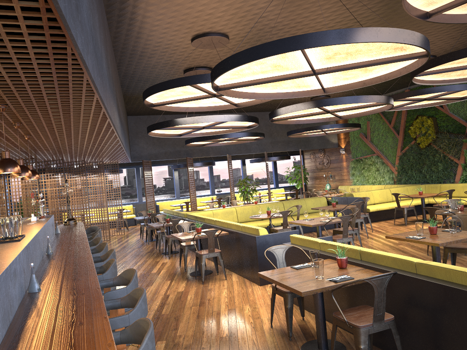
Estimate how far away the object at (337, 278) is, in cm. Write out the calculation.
Edges: (325, 279), (353, 278)
Real size ≈ 26.0 cm
Size in the image = √((353 - 325)² + (279 - 278)²) = 28 px
Focal length ≈ 400 px
Distance from the camera = focal length · real size / size in the image = 400 · 26.0 / 28 = 371.4 cm
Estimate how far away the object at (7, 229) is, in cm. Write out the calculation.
Edges: (6, 216), (6, 239)
Real size ≈ 20.6 cm
Size in the image = 239 - 216 = 23 px
Distance from the camera = focal length · real size / size in the image = 400 · 20.6 / 23 = 358.3 cm
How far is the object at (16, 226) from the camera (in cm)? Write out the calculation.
Edges: (17, 215), (17, 237)
Real size ≈ 21.1 cm
Size in the image = 237 - 215 = 22 px
Distance from the camera = focal length · real size / size in the image = 400 · 21.1 / 22 = 383.6 cm
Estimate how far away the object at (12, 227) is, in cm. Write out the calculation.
Edges: (13, 216), (11, 239)
Real size ≈ 20.6 cm
Size in the image = √((13 - 11)² + (239 - 216)²) = 23 px
Distance from the camera = focal length · real size / size in the image = 400 · 20.6 / 23 = 358.3 cm
